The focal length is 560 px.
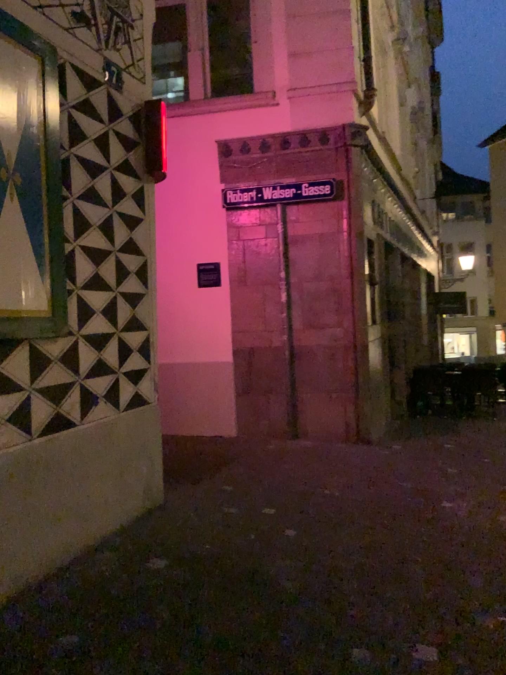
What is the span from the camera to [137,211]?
3.95m

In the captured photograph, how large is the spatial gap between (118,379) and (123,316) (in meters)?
0.42

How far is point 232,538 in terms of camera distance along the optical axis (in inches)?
135

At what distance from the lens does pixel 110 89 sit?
361 cm

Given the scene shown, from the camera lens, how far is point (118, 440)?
366cm

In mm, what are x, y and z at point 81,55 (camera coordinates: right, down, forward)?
(-1023, -1651, 3363)

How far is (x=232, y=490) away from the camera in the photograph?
4.37 metres

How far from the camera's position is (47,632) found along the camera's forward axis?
242 cm

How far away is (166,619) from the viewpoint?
251 cm

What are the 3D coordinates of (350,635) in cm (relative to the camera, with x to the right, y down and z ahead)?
(41, 128, 234)

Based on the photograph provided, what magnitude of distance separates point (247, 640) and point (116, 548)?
3.97 ft

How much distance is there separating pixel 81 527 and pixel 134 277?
1661mm

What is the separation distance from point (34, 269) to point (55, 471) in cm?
110

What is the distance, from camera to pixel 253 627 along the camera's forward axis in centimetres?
241

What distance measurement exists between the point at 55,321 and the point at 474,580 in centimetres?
257

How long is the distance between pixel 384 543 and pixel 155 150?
3104 millimetres

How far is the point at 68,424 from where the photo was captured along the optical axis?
318 cm

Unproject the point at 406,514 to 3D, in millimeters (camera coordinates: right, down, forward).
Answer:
(1045, 1248, 3795)
